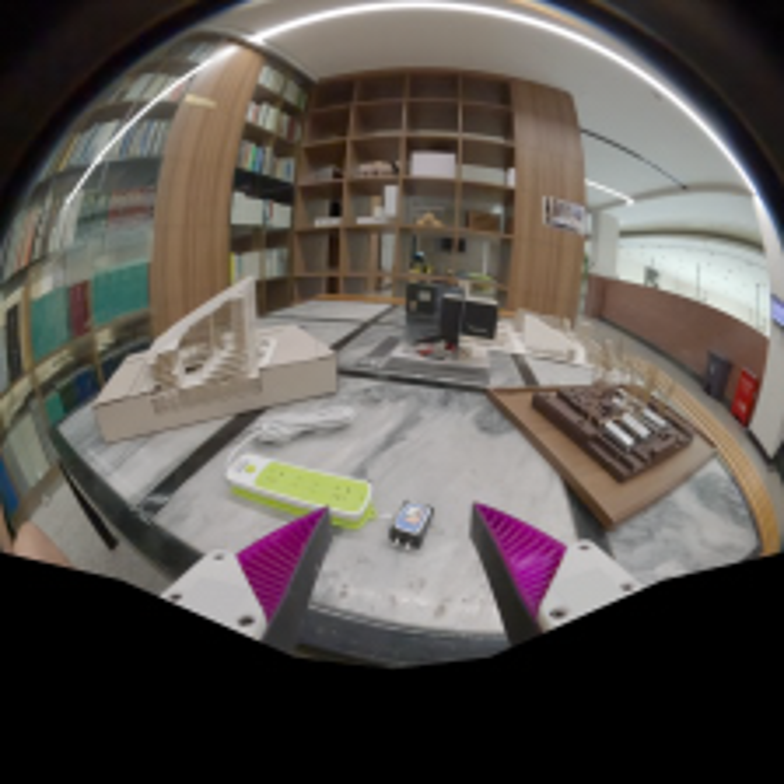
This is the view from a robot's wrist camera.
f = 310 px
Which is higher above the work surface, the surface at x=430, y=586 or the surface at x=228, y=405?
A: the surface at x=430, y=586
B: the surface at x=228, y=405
B
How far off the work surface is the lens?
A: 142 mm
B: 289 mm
B
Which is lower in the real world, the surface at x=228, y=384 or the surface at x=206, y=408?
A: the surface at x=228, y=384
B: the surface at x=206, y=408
B
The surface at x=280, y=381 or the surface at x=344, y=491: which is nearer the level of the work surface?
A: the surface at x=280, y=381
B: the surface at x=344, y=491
B
